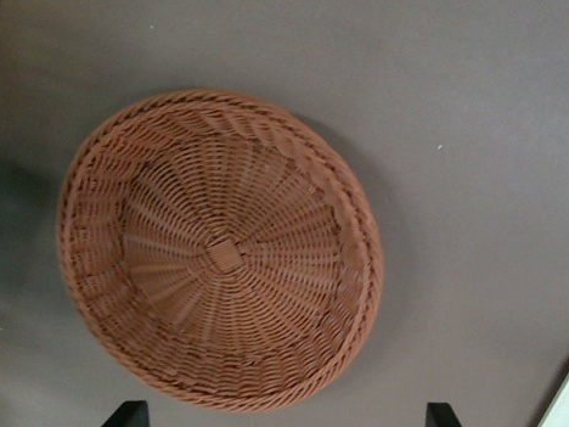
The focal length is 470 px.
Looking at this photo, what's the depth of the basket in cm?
44.4
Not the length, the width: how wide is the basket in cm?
29.0
